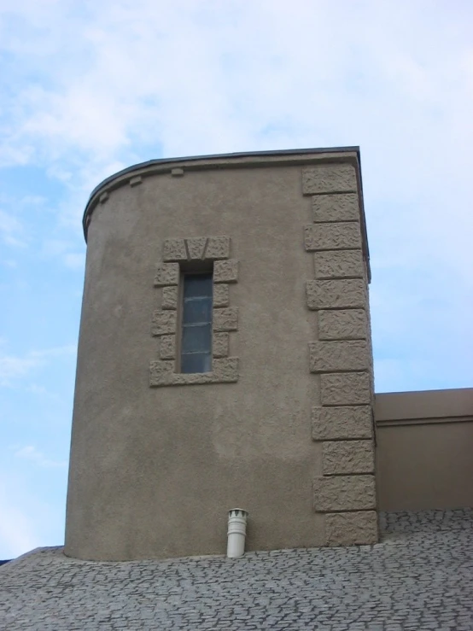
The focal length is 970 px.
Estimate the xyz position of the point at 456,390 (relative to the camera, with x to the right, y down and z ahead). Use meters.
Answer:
(2.83, 0.97, 12.42)

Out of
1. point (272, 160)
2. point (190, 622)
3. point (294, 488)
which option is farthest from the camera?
point (272, 160)

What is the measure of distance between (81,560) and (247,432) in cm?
222

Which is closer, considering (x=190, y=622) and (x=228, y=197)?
(x=190, y=622)

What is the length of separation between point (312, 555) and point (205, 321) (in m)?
3.06

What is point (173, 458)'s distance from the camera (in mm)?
10281

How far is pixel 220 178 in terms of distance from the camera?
11.8 meters

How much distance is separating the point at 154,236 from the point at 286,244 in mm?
1597

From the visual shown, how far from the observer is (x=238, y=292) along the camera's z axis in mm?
11008

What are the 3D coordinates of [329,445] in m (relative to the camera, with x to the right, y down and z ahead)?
(0.98, 1.35, 10.07)

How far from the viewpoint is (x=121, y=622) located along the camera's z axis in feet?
25.3

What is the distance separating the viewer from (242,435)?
10250 millimetres

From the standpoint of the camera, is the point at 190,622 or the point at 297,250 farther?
the point at 297,250

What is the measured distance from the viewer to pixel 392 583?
7957 millimetres

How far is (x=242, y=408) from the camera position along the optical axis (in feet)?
34.0

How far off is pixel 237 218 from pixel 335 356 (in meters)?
2.17

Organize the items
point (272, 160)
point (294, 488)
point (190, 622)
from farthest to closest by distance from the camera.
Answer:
point (272, 160)
point (294, 488)
point (190, 622)

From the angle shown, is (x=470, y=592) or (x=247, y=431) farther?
(x=247, y=431)

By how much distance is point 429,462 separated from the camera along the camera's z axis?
12180 mm

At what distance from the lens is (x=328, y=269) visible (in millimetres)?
10969

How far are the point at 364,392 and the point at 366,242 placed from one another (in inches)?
149

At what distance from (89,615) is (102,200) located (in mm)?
5848

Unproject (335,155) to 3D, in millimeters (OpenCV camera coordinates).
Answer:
(1199, -1924, 11633)
